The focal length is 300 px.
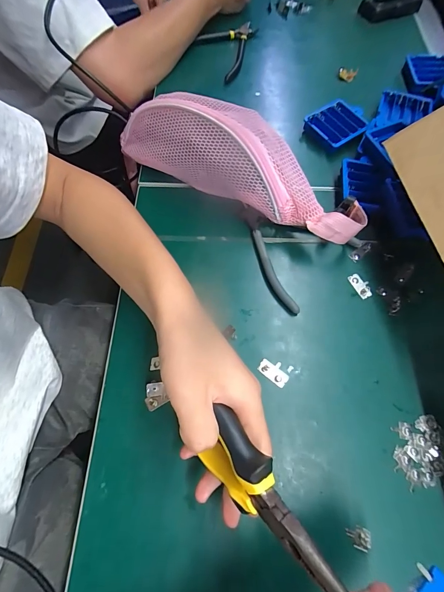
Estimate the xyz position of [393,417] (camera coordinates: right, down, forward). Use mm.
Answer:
(159, 112, 284)

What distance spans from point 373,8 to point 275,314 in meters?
0.60

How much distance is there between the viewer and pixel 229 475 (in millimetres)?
206

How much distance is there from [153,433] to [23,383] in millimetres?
202

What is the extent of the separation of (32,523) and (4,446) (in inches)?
3.67

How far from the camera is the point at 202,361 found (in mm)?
202

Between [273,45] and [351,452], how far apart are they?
60.5cm

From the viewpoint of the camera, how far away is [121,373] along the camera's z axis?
289 millimetres

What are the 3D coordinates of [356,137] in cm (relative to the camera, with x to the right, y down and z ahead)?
(17.8, -21.1, 39.0)

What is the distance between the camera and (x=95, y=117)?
56.6cm

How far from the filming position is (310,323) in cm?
31.6

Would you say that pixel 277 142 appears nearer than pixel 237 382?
No

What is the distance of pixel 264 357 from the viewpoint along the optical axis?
0.987 ft

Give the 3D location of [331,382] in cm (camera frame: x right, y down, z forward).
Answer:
(10.6, 8.3, 29.4)

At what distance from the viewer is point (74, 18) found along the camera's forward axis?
1.180 feet

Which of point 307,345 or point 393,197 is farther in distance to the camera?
point 393,197

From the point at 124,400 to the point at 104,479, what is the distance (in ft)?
0.21

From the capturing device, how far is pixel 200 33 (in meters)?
0.48

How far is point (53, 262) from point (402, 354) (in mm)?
1308

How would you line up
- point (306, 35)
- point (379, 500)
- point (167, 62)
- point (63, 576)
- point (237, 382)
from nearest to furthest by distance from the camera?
point (237, 382) → point (379, 500) → point (63, 576) → point (167, 62) → point (306, 35)

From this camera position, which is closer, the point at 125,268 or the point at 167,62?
the point at 125,268

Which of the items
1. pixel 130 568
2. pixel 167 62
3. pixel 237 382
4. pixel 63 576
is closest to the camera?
pixel 237 382

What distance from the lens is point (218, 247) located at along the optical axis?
1.140 feet
